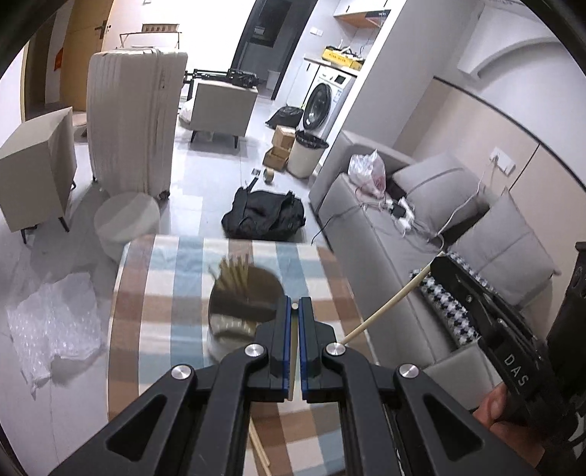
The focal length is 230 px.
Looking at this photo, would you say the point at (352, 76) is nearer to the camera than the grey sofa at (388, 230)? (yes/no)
no

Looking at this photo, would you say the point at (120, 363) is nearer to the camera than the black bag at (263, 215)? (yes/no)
yes

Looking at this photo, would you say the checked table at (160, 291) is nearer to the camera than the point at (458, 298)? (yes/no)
no

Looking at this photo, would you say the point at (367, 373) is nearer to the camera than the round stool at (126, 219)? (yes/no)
yes

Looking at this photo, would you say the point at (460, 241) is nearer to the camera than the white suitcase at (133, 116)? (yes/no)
no

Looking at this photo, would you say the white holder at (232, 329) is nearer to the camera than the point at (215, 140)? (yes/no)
yes

